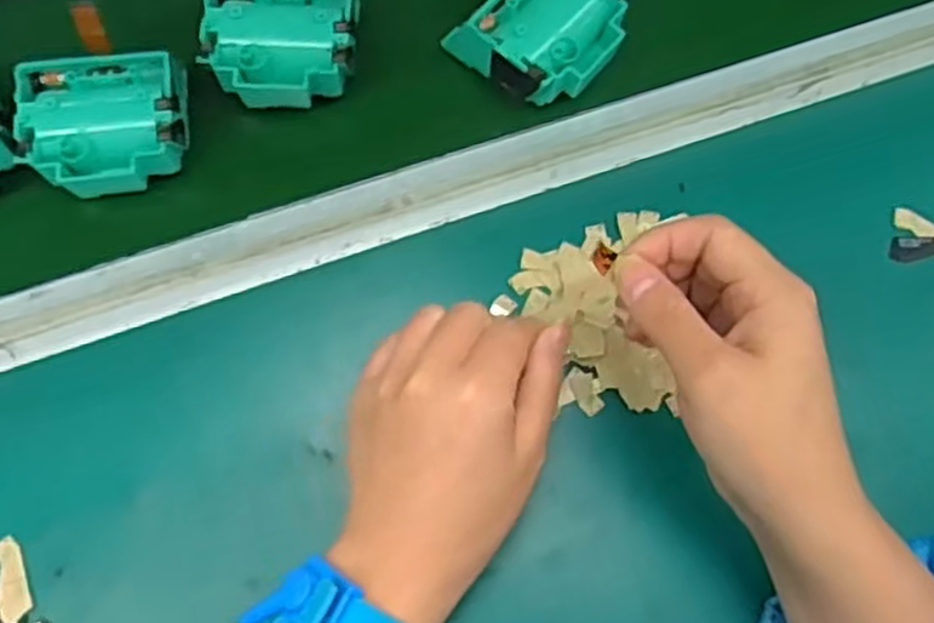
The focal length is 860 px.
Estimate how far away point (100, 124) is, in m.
0.417
